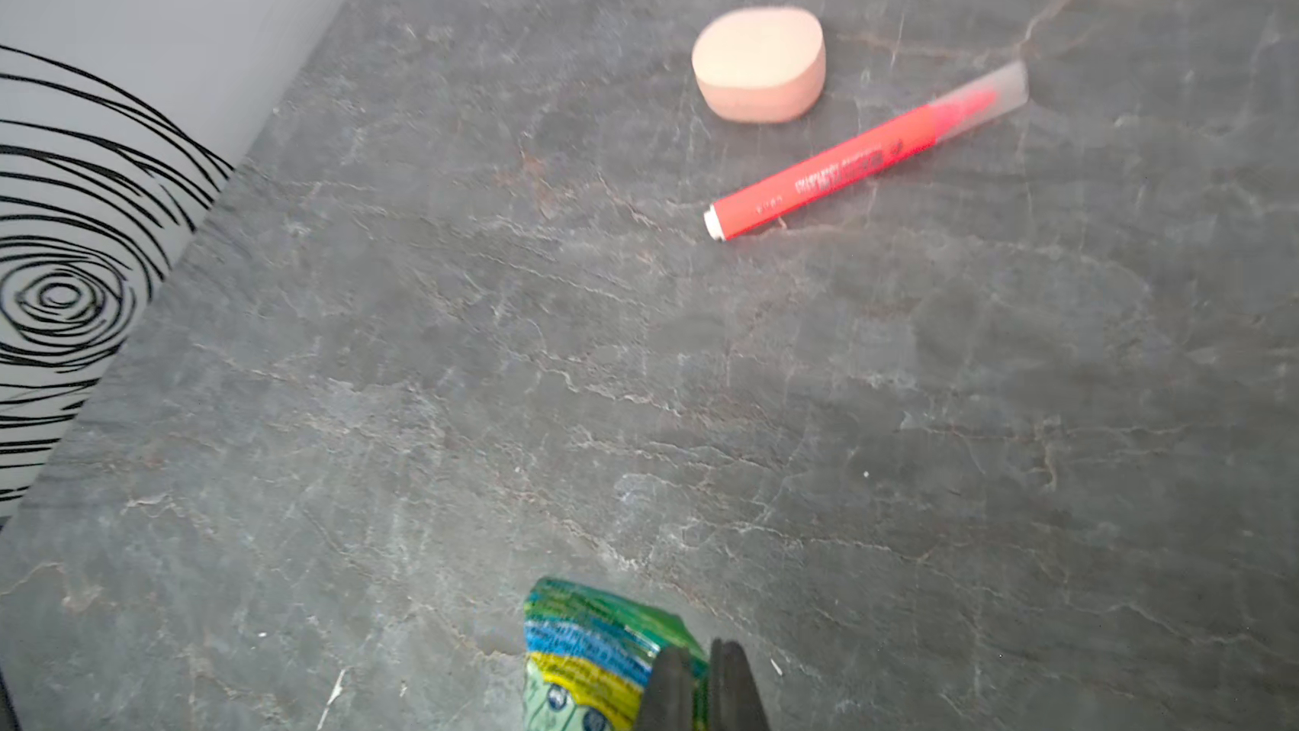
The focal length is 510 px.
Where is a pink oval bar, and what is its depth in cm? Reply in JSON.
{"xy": [757, 64], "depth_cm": 22.2}
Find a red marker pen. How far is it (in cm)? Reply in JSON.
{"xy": [860, 159], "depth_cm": 21.1}
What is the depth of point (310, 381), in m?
0.299
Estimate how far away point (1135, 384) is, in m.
0.170
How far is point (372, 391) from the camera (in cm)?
28.1
